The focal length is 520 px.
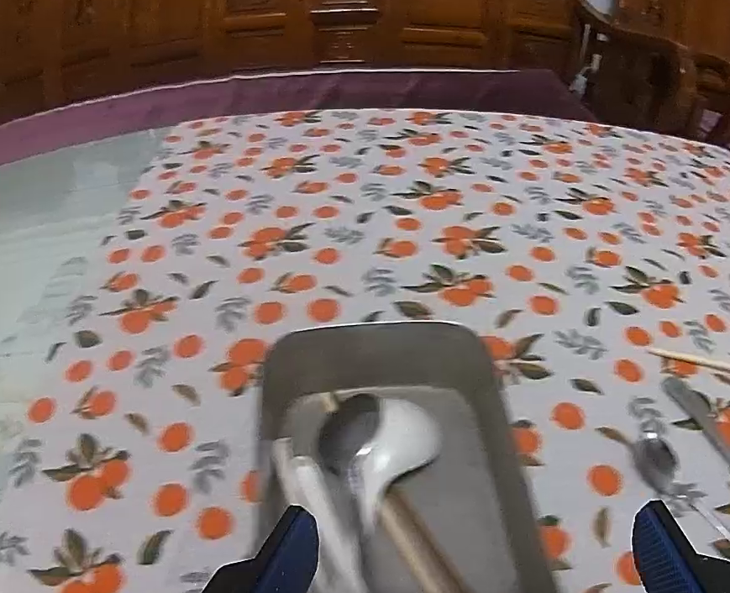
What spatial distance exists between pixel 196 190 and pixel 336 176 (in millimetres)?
146

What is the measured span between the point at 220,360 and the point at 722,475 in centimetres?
34.0

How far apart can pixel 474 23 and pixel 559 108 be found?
350 millimetres

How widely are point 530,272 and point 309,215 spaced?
0.203 metres

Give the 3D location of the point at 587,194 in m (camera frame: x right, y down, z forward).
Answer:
(0.232, -0.116, 0.511)

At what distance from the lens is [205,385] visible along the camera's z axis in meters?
0.324

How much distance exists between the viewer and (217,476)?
0.898 ft

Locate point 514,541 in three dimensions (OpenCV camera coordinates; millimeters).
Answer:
(72, 123, 231)

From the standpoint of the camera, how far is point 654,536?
0.090 meters

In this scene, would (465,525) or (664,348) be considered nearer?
(465,525)

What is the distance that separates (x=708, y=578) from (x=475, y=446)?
215 mm

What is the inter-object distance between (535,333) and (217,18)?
119.2 centimetres

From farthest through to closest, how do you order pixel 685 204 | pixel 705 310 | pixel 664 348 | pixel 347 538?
pixel 685 204 → pixel 705 310 → pixel 664 348 → pixel 347 538

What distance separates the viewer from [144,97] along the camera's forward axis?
3.656 feet

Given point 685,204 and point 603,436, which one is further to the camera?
point 685,204

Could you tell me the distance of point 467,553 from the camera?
0.762 feet

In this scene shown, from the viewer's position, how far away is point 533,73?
46.03 inches

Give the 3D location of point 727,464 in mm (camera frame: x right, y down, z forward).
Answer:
(231, 104, 260)

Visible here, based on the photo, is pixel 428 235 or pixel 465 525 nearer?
pixel 465 525

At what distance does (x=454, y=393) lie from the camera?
30.9 centimetres

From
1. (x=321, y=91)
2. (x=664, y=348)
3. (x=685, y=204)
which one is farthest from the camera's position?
(x=321, y=91)

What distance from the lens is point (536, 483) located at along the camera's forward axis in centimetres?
26.3

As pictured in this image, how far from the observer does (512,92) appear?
106.2 centimetres
